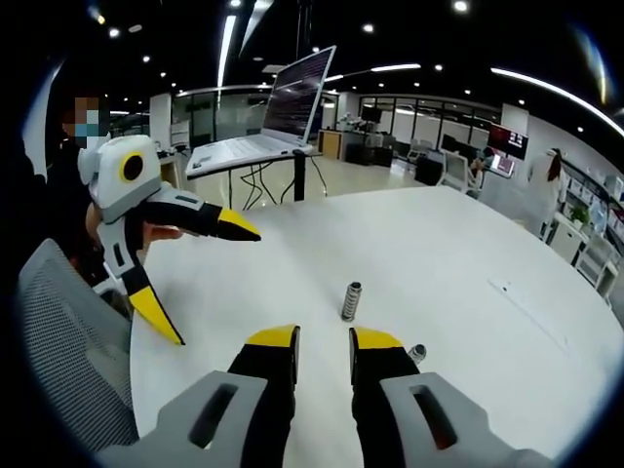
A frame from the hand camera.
* **the spot at (274,213) z-depth:** 0.5m
* **dist the spot at (370,169) to the spot at (274,213):** 4.7m
* **depth to the spot at (370,127):** 4.8m
* **direct distance the spot at (272,66)–the spot at (338,370):** 6.1m
* **the spot at (342,183) depth from viewpoint:** 3.4m
* **the spot at (329,332) distance from lens:** 0.2m
* **less depth (the spot at (338,370) vs the spot at (272,66)):** the spot at (338,370)
* **the spot at (370,169) z-depth:** 4.6m
